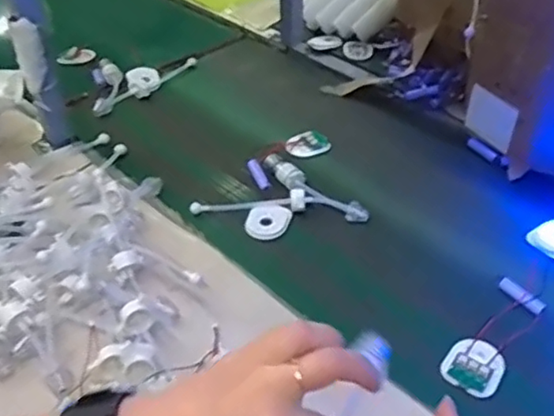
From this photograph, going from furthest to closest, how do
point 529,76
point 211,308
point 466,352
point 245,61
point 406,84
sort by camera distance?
point 245,61
point 406,84
point 529,76
point 211,308
point 466,352

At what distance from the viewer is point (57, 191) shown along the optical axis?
72.2cm

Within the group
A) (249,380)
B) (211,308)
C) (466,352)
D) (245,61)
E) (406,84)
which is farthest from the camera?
(245,61)

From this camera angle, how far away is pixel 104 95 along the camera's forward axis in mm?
952

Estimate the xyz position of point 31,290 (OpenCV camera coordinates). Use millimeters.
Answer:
(-230, 75, 608)

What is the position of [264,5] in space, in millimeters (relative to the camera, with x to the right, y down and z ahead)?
(-24, -390, 1175)

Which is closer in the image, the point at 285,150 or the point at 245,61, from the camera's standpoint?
the point at 285,150

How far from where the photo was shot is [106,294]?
62.5cm

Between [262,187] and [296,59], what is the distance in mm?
356

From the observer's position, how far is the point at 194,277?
24.64 inches

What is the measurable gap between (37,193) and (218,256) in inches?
8.90

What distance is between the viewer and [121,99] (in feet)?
3.113

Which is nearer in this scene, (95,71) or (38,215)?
(38,215)

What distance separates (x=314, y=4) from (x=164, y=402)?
85.4 centimetres

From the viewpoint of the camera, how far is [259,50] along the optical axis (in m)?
1.095

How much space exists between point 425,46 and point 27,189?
1.969 feet

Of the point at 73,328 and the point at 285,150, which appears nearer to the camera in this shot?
the point at 73,328

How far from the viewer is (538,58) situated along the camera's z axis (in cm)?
73.7

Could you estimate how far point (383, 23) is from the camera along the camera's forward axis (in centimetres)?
107.2

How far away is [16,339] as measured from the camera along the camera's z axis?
1.941ft

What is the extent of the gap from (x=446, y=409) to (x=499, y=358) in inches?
9.72

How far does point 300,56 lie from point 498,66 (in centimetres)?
38.5

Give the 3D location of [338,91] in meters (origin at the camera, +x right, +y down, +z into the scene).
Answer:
(0.099, -0.185, 0.977)
